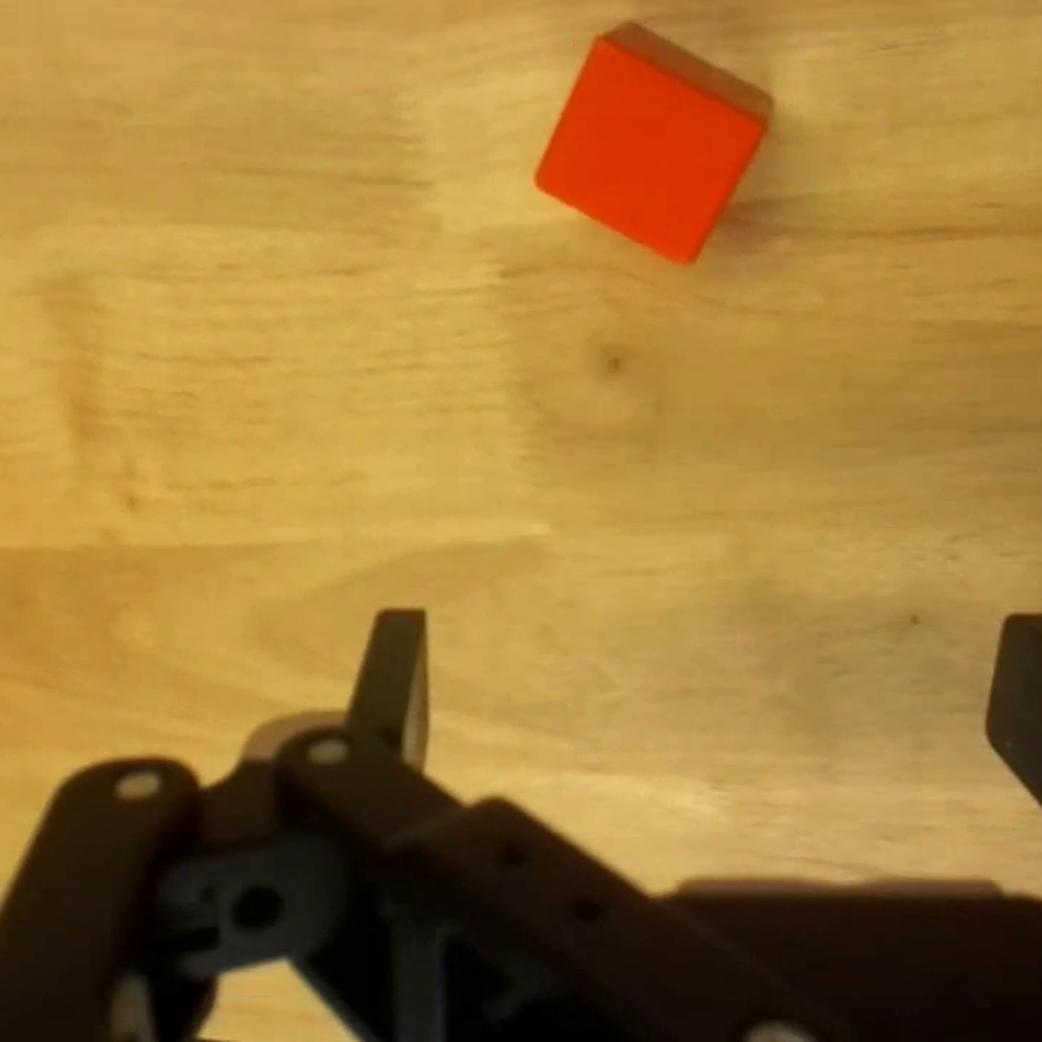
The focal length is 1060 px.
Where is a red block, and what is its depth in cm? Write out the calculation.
Position in the image: (662, 125)
Endpoints: (569, 97), (735, 186)
Apparent size = sqrt((735 - 569)^2 + (186 - 97)^2) = 188 px
Actual size: about 3.3 cm
Distance from the camera = focal length * actual size / apparent size = 1060 * 3.3 / 188 = 18.6 cm
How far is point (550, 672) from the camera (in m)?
0.286
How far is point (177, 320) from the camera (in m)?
0.262
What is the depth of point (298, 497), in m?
0.279
